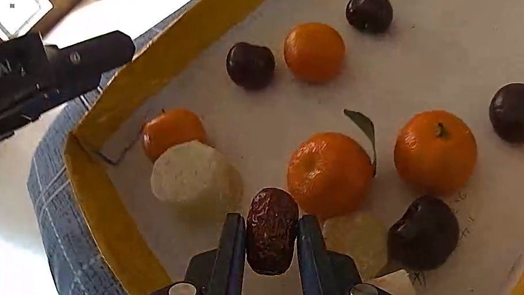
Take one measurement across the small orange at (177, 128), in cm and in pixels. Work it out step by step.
Actual span ≈ 3.3 cm
Edge pixels: (142, 142), (200, 120)
Apparent span = √((200 − 142)² + (142 − 120)²) = 62 px
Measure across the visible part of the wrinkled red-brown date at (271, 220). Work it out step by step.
Actual span ≈ 3.0 cm
Edge pixels: (264, 275), (276, 188)
Apparent span = √((276 − 264)² + (275 − 188)²) = 88 px
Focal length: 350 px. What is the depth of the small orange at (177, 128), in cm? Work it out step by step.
Depth = focal length × actual span / apparent span = 350 × 3.3 / 62 = 18.6 cm
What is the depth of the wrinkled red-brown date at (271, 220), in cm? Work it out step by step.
Depth = focal length × actual span / apparent span = 350 × 3.0 / 88 = 11.9 cm
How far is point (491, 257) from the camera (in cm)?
12.0
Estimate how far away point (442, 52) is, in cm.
18.3
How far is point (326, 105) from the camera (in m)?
0.188
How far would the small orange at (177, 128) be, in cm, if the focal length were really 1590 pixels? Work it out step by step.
Depth = focal length × actual span / apparent span = 1590 × 3.3 / 62 = 84.6 cm
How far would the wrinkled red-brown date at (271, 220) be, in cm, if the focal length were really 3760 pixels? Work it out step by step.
Depth = focal length × actual span / apparent span = 3760 × 3.0 / 88 = 128.2 cm
